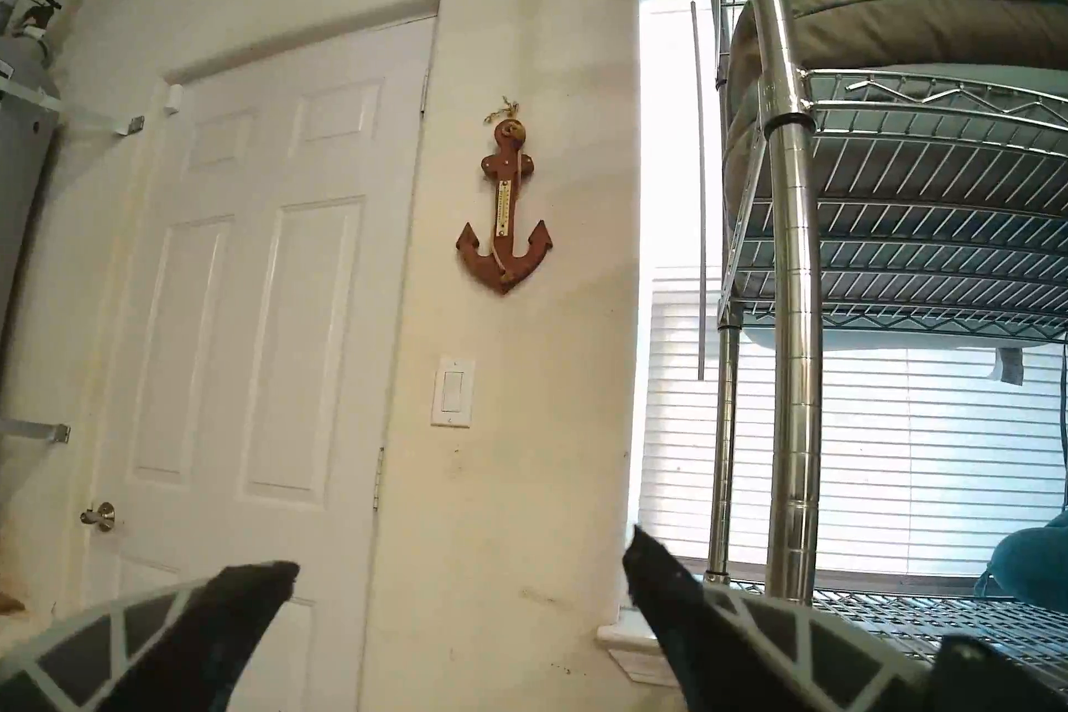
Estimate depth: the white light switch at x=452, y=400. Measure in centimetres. 89.9 cm.
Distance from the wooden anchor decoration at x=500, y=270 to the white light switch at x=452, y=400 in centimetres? 22.8 cm.
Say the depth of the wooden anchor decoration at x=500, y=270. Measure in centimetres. 87.4 cm.
